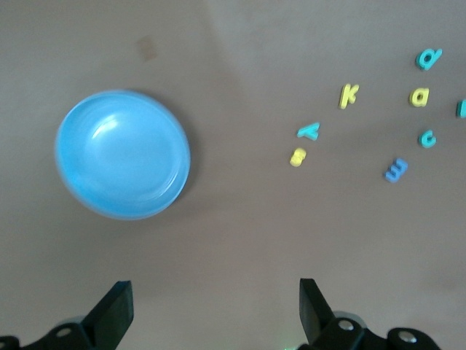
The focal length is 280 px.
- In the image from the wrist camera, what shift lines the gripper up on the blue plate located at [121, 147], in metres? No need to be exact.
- Left 0.17 m / up 0.09 m.
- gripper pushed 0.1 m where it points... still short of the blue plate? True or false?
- True.
